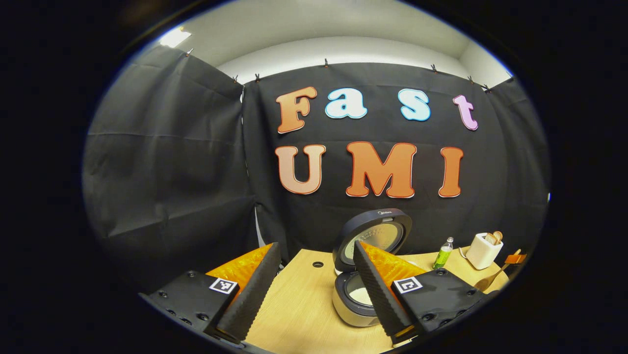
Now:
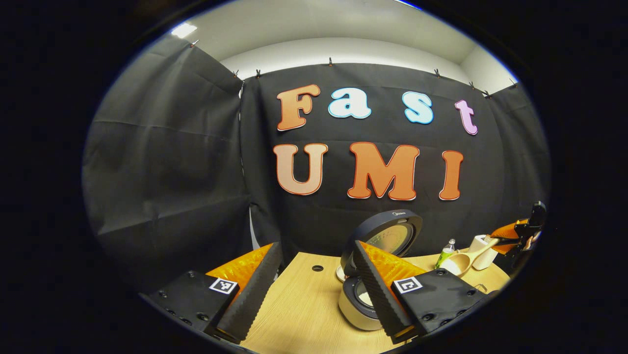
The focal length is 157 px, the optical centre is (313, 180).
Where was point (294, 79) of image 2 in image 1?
[292, 82]
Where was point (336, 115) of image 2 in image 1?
[333, 116]
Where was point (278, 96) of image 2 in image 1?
[277, 100]
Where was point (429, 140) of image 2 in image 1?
[426, 137]
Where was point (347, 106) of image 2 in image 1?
[343, 106]
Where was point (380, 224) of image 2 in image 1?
[364, 223]
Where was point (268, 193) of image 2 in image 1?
[272, 193]
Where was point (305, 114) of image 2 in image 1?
[303, 116]
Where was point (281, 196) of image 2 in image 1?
[284, 196]
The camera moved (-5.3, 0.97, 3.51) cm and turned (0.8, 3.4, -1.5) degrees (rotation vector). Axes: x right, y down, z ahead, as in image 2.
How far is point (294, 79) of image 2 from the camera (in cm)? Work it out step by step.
Same point in image 1: (292, 82)
Lens distortion: too large to triangulate
Depth ≈ 86.6 cm
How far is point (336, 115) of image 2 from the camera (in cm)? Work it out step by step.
Same point in image 1: (333, 116)
Lens distortion: too large to triangulate
Depth ≈ 80.2 cm
